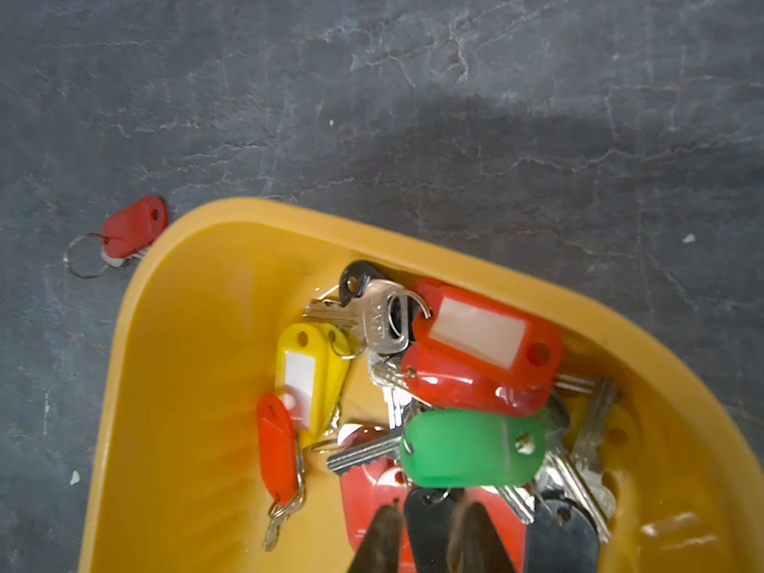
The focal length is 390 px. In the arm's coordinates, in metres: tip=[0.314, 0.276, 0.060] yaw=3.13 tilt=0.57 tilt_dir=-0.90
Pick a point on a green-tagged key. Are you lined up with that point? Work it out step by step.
Green-tagged key: pixel (459, 448)
Going straight down, the gripper lands at: (468, 462)
Offset right in the picture: about -0.003 m
Offset up in the picture: about 0.003 m
Picture right, in the arm's axes = (cos(yaw), sin(yaw)) = (cos(3.13), sin(3.13)) = (-1.000, 0.012)
Picture up, in the arm's axes = (-sin(yaw), cos(yaw)) = (-0.012, -1.000)
Move = offset right * picture right + offset up * picture up = -0.003 * (-1.000, 0.012) + 0.003 * (-0.012, -1.000) = (0.003, -0.003) m
Goal = tip + move = (0.314, 0.276) + (0.003, -0.003) = (0.317, 0.273) m
Length of the move = sqrt(0.003^2 + (-0.003)^2) = 0.004 m
Lined up (within 0.02 m)? 0.004 < 0.02, so yes
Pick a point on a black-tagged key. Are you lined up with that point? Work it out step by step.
Black-tagged key: pixel (564, 545)
Going straight down, the gripper lands at: (468, 462)
Offset right in the picture: about 0.028 m
Offset up in the picture: about -0.025 m
Picture right, in the arm's axes = (cos(yaw), sin(yaw)) = (cos(3.13), sin(3.13)) = (-1.000, 0.012)
Picture up, in the arm's axes = (-sin(yaw), cos(yaw)) = (-0.012, -1.000)
Move = offset right * picture right + offset up * picture up = 0.028 * (-1.000, 0.012) + (-0.025) * (-0.012, -1.000) = (-0.028, 0.025) m
Goal = tip + move = (0.314, 0.276) + (-0.028, 0.025) = (0.286, 0.301) m
Length of the move = sqrt((-0.028)^2 + 0.025^2) = 0.038 m
Lined up (within 0.02 m)? 0.038 >= 0.02, so no
